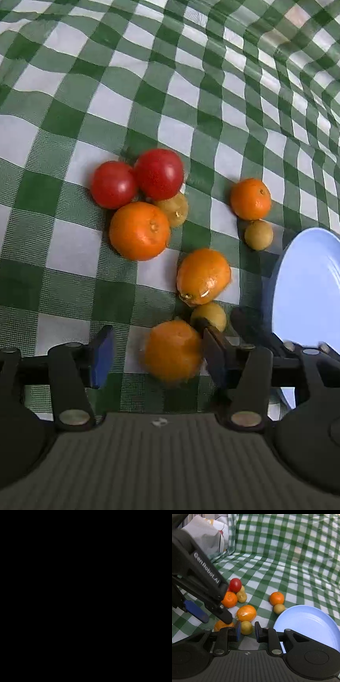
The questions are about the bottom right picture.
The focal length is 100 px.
Question: Can you measure the small yellow-green fruit seen at <246, 627> to the surface at <300, 590>?
Answer: 23.5 cm

Question: Length of the straight line joining the grey bag seen at <206, 535> and the light blue plate seen at <310, 625>?
Answer: 47.2 cm

Question: Is it the grey bag seen at <206, 535> or the small yellow-green fruit seen at <246, 627> that's farther from the camera?
Answer: the grey bag

Question: Of the two, the light blue plate seen at <310, 625> and the surface at <183, 585>, which is closest to the camera?
Answer: the surface at <183, 585>

Question: Please report how much more distance separates the camera from the surface at <330, 597> than from the surface at <299, 634>.
Answer: 23.0 cm

Question: Estimate how far from the lens the surface at <264, 533> is.
Answer: 41.8 cm

